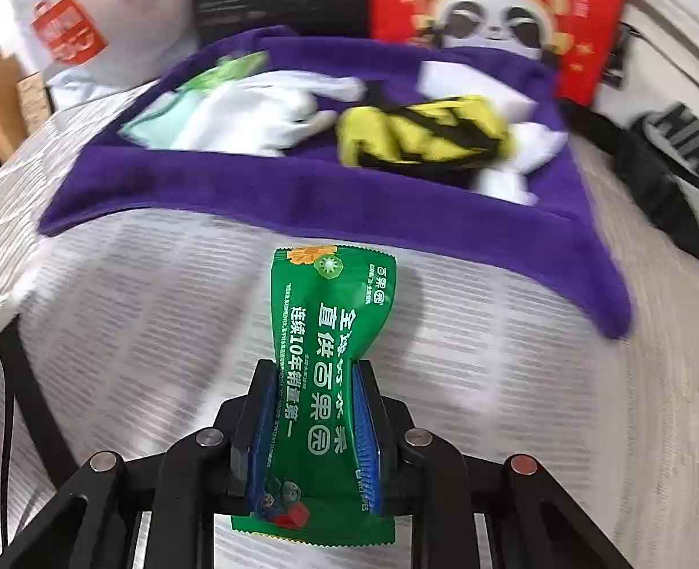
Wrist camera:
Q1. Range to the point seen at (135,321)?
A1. ~15.5cm

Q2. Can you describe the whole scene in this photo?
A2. A black two-fingered gripper with blue pads is holding a green packet with white Chinese writing. Behind it, a purple cloth is spread out with crumpled white, pale green, and yellow-and-black items on it. Further back there are a plastic bag with a red print and a red item with a cartoon panda face.

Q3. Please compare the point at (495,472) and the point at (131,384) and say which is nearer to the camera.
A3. the point at (495,472)

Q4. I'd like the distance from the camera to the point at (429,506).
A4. ~5.8cm

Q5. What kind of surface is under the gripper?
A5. A pale surface covered with printed text

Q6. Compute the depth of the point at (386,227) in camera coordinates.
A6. ~17.7cm

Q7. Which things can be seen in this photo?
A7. Gripper, green packet, purple cloth, crumpled fabric-like items, plastic bag, panda picture, black straps

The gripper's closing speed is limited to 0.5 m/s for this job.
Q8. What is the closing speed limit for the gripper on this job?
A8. The gripper's closing speed limit is 0.5 m/s.

